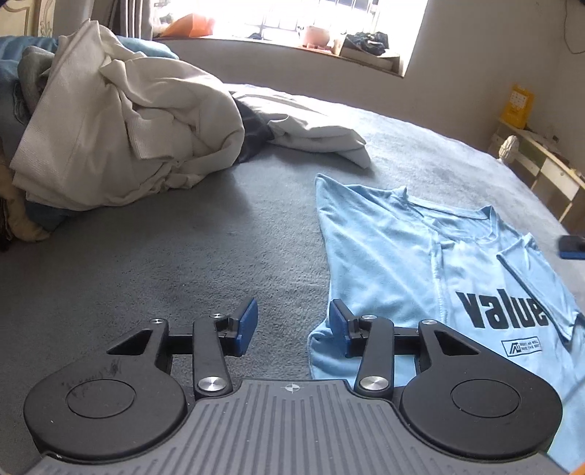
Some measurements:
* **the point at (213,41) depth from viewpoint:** 43.8 inches.
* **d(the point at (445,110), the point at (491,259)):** 57.1 inches.
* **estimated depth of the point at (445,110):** 52.2 inches.
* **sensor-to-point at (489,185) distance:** 21.7 inches.
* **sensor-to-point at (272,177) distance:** 13.5 inches.
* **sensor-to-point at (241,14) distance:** 59.3 inches.
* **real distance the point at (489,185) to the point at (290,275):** 24.2 inches.
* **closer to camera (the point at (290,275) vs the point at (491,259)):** The point at (290,275).
